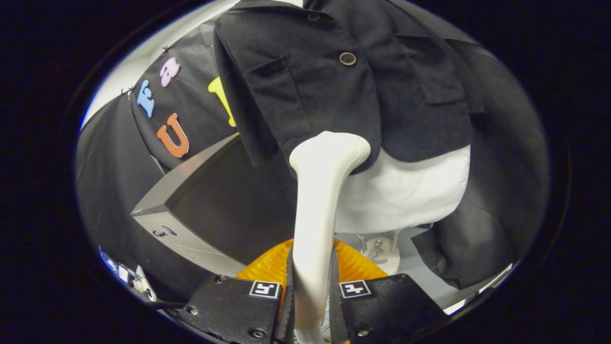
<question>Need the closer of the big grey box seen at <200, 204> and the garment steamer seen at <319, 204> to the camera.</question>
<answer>The garment steamer</answer>
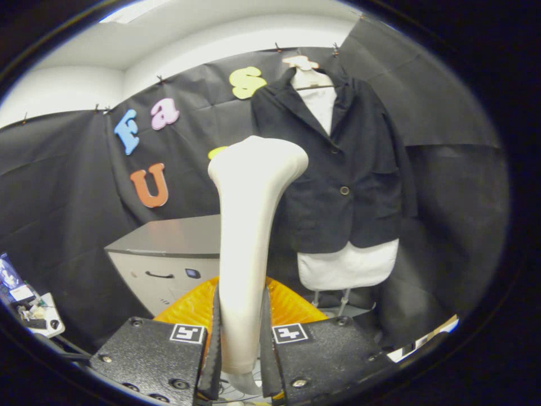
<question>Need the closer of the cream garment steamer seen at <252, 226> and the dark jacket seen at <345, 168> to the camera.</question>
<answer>The cream garment steamer</answer>
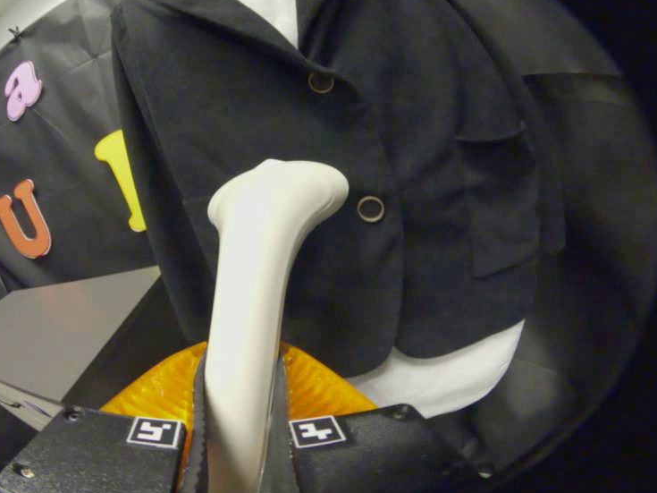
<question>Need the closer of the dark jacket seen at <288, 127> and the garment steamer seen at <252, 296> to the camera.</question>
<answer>The garment steamer</answer>
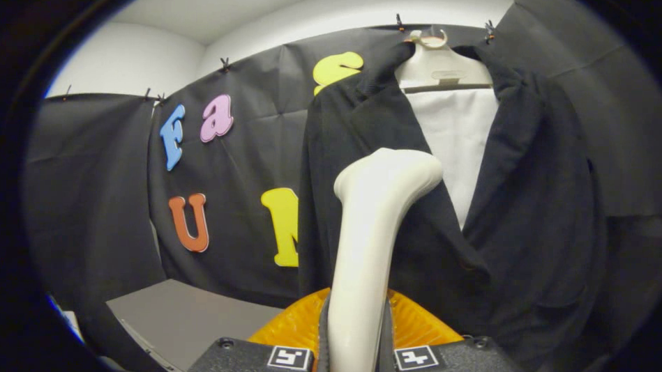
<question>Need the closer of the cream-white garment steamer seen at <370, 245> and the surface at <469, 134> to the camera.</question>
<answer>The cream-white garment steamer seen at <370, 245></answer>
